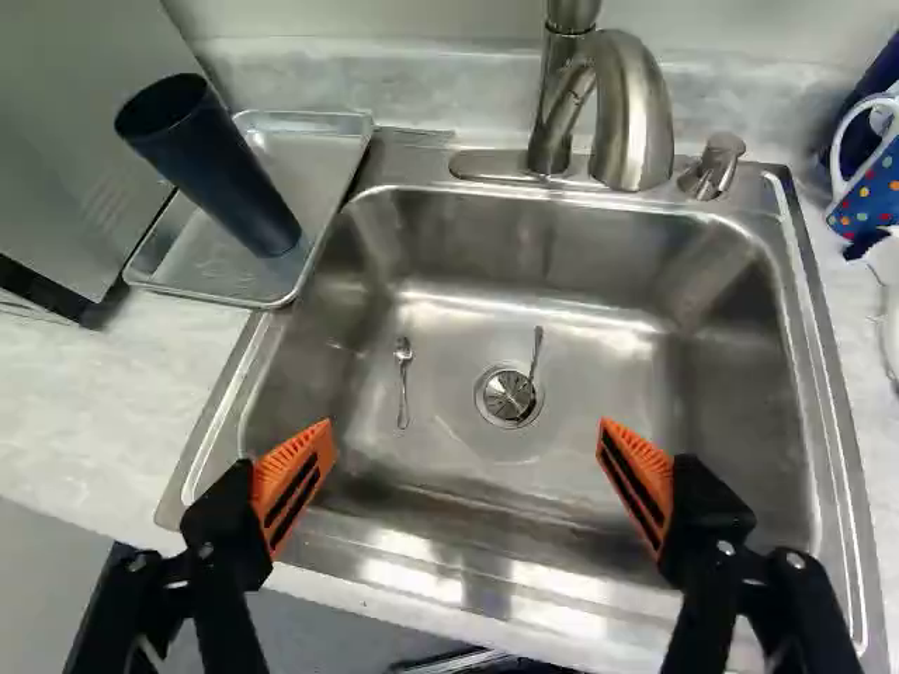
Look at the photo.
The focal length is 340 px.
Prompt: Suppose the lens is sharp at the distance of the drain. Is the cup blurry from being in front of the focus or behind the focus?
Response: In front of the focus.

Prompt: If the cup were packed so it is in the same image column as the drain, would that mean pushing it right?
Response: Yes.

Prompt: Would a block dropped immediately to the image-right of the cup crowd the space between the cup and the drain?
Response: Yes.

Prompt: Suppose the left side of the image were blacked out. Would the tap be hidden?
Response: No.

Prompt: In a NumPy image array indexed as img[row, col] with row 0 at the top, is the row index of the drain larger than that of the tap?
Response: Yes.

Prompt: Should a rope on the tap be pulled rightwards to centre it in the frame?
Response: No.

